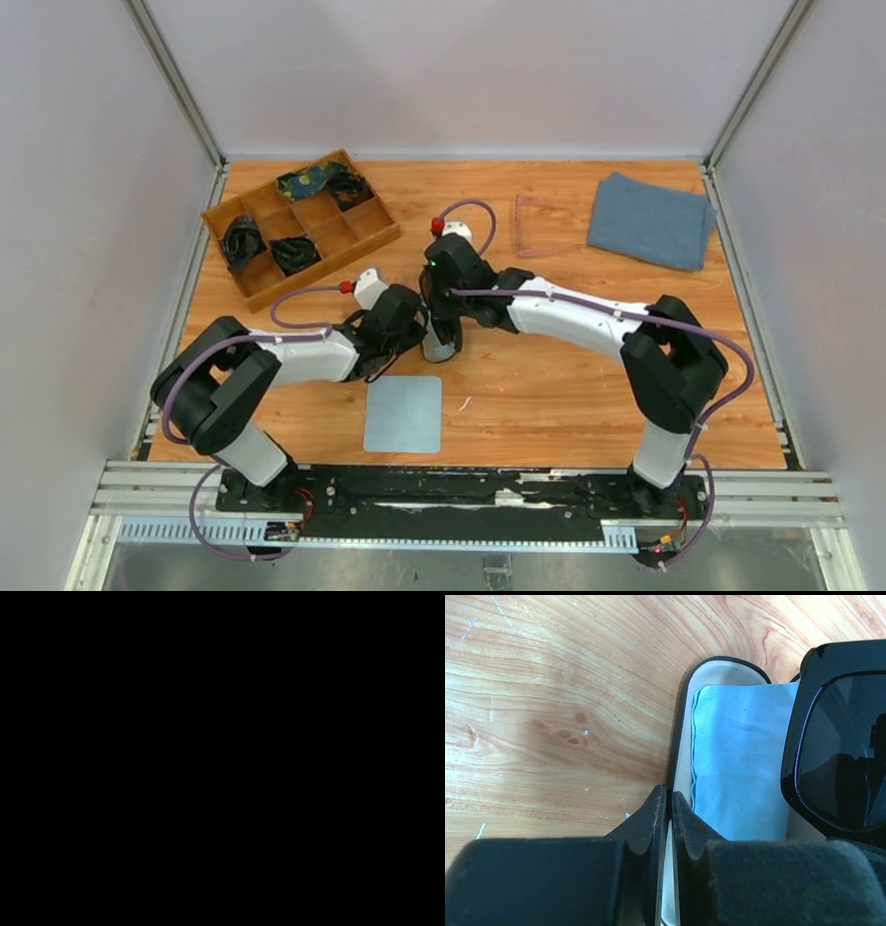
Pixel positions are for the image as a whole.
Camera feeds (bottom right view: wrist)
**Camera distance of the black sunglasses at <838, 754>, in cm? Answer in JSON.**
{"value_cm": 9.7}

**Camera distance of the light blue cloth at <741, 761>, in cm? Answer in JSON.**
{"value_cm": 17.0}

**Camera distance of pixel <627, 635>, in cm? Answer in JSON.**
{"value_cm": 13.2}

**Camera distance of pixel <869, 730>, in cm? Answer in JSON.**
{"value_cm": 9.3}

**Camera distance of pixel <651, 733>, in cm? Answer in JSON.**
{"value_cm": 14.8}

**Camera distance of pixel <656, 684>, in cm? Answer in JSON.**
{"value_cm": 14.4}

